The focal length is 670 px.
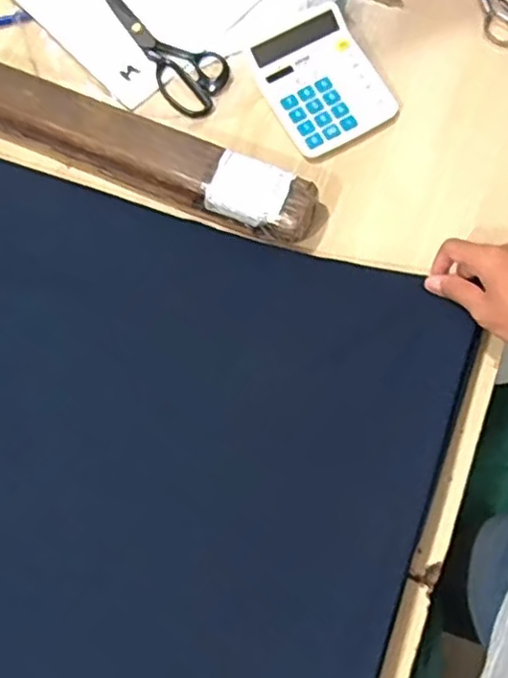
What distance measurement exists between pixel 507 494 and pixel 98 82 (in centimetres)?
82.1

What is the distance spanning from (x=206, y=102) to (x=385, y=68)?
7.89 inches

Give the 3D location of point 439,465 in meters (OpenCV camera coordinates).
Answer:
(0.168, 0.114, 0.608)

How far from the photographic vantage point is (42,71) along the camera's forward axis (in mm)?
744

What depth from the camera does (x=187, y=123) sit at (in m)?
0.725

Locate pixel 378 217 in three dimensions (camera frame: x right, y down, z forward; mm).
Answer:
(127, -125, 682)

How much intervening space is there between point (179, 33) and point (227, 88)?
0.285ft

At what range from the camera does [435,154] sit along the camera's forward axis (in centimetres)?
69.8

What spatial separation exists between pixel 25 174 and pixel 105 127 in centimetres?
10.5

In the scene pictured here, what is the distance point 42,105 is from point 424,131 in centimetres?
39.4

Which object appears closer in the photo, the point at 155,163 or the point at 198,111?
the point at 155,163

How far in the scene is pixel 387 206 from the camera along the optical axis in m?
0.686

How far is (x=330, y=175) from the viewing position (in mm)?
691

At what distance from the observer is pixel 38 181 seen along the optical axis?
695mm

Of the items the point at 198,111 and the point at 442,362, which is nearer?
the point at 442,362

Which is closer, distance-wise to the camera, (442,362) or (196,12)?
(442,362)

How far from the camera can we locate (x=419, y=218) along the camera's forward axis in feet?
2.244

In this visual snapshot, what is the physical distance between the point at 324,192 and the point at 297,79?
0.127 metres

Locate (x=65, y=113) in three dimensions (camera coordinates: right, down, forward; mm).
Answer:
(-188, -225, 669)

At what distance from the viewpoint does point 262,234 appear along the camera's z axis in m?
0.664

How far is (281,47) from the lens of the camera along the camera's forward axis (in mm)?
709
